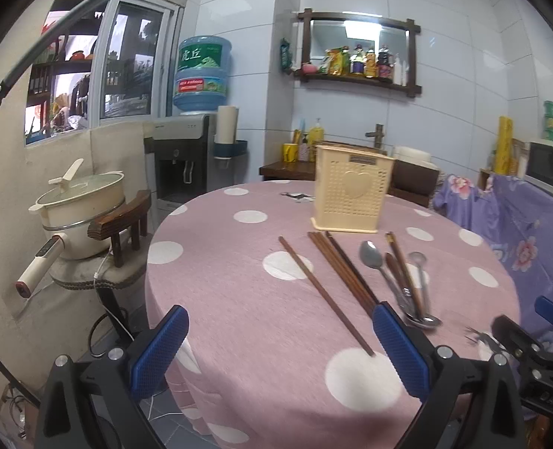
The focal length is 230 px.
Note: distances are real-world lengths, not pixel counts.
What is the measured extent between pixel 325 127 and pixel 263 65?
0.57 m

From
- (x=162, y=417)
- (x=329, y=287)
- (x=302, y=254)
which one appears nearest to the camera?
(x=329, y=287)

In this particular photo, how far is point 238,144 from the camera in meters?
0.98

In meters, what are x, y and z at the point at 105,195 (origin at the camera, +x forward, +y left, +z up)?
(0.443, 0.419, 0.079)

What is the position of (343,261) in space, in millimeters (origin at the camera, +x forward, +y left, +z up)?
(324, -99, -55)

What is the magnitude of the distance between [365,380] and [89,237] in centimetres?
59.7

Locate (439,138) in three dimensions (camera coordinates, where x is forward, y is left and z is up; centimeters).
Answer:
(107.4, -99.8, 55.5)

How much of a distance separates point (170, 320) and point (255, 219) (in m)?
0.38

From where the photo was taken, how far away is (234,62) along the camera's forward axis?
0.96 meters

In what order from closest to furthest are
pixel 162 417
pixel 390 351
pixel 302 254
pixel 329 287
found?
pixel 390 351
pixel 329 287
pixel 302 254
pixel 162 417

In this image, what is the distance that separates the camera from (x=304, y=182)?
0.80 meters

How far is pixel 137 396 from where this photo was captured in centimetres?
4.9

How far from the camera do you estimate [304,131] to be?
137.0 centimetres

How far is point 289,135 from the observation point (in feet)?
4.53

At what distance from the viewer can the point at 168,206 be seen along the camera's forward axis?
105.9 cm

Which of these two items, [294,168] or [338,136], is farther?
[338,136]

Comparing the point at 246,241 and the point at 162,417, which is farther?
the point at 162,417

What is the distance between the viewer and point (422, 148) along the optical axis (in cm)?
114.7

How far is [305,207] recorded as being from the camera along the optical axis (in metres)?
0.55

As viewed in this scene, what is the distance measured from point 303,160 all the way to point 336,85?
21.65 inches

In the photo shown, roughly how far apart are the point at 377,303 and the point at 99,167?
1.05 m

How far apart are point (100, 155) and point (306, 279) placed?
959 mm

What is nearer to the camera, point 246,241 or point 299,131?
point 246,241
